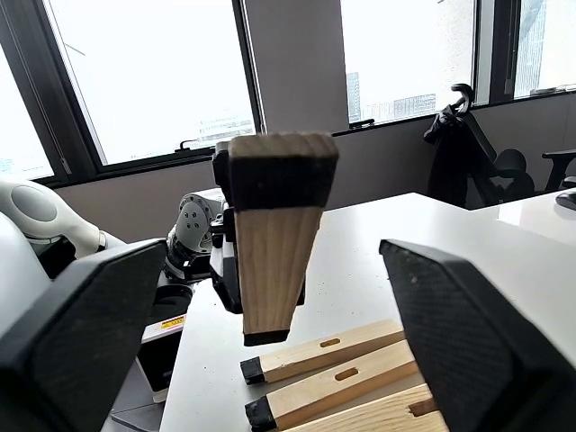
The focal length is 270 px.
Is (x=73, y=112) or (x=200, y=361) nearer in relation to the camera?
(x=200, y=361)

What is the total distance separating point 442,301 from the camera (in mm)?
67

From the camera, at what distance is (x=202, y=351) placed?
0.447 m

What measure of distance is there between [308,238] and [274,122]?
4.596 feet

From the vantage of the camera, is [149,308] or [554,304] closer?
[149,308]

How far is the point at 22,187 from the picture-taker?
306mm

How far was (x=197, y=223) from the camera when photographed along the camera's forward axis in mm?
323

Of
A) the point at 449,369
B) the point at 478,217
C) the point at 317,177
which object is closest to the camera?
the point at 449,369

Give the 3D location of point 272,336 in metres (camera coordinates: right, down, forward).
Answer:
(-0.007, 0.066, 0.171)

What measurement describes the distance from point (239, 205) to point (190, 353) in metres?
0.432

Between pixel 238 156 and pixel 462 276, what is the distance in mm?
67

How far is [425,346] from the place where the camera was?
0.075 m

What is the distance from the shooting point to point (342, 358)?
382 mm

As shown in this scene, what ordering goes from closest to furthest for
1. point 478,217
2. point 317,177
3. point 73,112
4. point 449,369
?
point 449,369 < point 317,177 < point 478,217 < point 73,112

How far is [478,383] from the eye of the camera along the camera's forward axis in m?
0.057

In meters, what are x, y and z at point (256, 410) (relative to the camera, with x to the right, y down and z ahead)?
(-0.031, 0.208, 0.317)

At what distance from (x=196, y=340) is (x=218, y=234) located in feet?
1.092

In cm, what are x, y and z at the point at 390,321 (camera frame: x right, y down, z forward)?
(16.1, 13.6, 41.1)

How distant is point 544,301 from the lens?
40.9 centimetres

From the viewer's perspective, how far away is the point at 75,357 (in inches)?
2.24

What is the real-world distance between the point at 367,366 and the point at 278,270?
0.288m

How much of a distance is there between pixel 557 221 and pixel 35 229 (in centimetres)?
95.6

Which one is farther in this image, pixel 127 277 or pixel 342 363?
pixel 342 363
